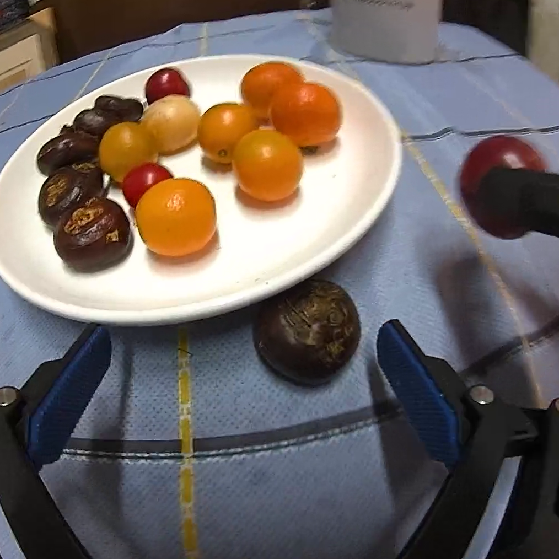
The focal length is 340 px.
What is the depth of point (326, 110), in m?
0.182
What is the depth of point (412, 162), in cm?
20.4
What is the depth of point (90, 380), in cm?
9.2
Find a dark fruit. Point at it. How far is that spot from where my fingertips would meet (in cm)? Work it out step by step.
Where the fingertips would meet: at (243, 320), depth ≈ 13.1 cm
Dark fruit: at (307, 332), depth ≈ 11.4 cm
Forward = object depth - fingertip depth = 11.4 - 13.1 = -1.7 cm
Right of the fingertips ≈ 2.2 cm
Down from the fingertips ≈ 0.0 cm
Straight-line distance = √(forward² + right² + down²) = √((-1.7)² + 2.2² + 0.0²) = 2.8 cm
